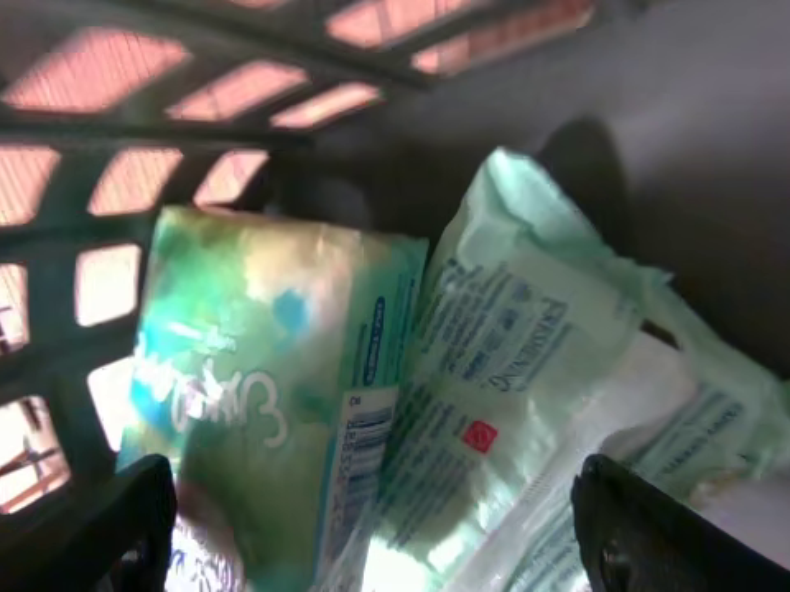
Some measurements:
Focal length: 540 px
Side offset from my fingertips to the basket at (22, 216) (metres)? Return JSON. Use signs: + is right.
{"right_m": -0.056}
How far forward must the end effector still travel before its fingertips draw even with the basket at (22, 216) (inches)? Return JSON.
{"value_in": 0.5}
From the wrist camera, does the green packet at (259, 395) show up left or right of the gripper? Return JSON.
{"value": "left"}
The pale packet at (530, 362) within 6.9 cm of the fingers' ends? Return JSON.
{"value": true}
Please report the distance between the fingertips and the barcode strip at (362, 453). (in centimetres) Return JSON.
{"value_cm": 1.0}
